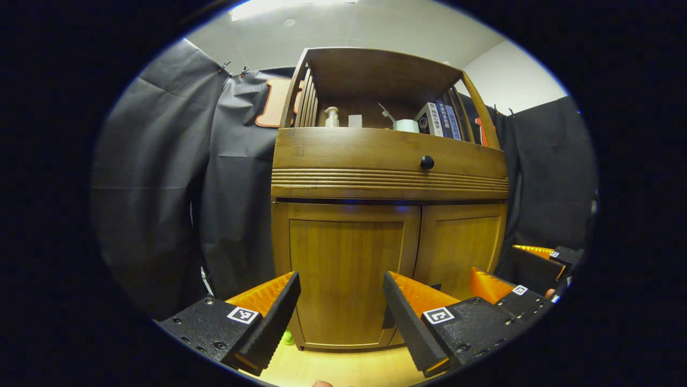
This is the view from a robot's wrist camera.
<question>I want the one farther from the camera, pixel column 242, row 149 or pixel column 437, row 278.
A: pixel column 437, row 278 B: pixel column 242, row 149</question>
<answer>B</answer>
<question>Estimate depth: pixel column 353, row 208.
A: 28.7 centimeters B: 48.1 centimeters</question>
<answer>A</answer>
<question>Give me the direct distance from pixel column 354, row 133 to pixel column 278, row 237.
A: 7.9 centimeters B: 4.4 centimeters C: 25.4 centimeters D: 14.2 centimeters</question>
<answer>C</answer>
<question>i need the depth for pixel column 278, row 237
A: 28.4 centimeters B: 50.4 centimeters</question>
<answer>A</answer>
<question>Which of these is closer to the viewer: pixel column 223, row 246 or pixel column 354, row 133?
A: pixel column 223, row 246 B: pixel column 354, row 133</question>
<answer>B</answer>
